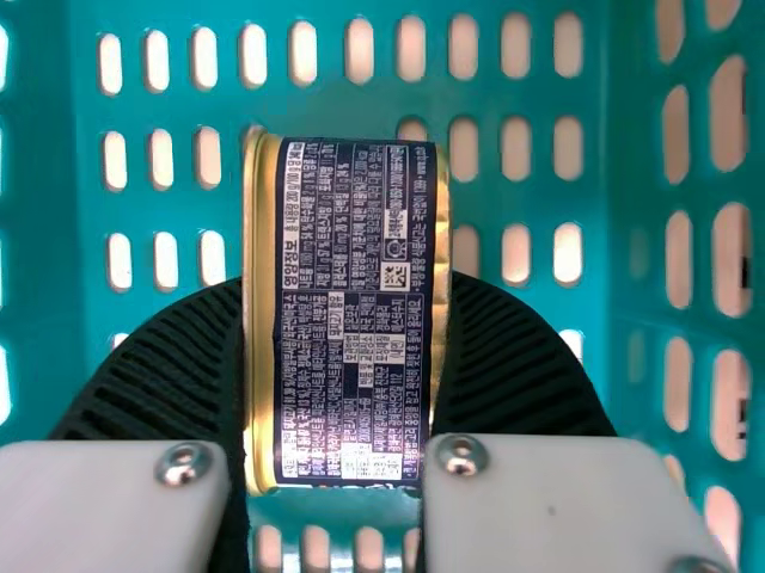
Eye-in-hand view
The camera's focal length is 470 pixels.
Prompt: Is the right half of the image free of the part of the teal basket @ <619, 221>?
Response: no

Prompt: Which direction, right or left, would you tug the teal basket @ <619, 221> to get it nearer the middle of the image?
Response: left

